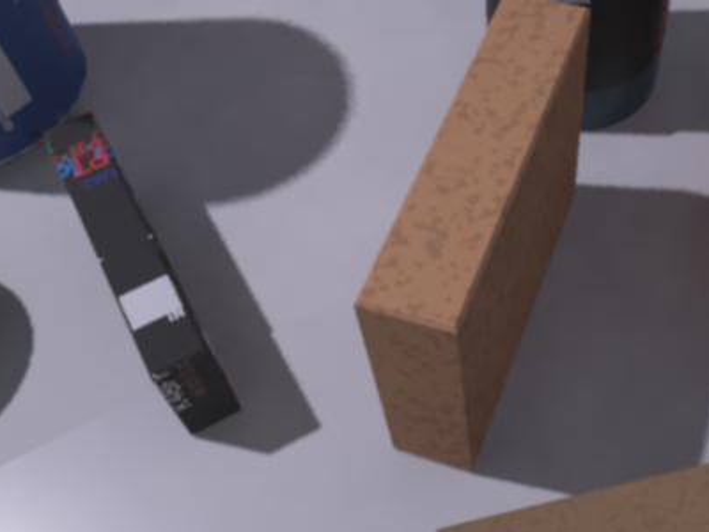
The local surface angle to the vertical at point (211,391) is 0°.
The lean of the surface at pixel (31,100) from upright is 0°.
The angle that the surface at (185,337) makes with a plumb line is 89°.
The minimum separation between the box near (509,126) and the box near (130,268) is 37 mm.
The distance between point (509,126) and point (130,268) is 89 mm.
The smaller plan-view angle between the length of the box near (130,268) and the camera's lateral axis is 64°.
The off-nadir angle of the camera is 36°.
